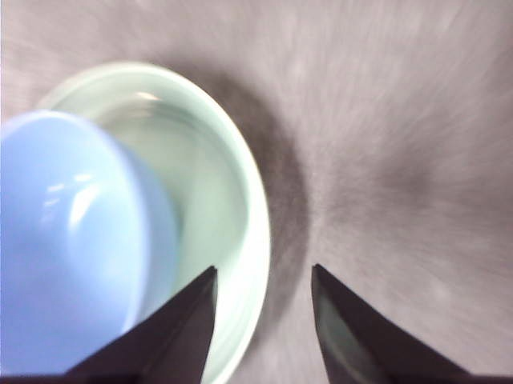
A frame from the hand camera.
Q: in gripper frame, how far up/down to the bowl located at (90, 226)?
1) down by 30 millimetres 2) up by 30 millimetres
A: 1) down by 30 millimetres
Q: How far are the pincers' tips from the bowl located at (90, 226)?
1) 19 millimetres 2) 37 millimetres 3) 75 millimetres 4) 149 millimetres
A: 4) 149 millimetres
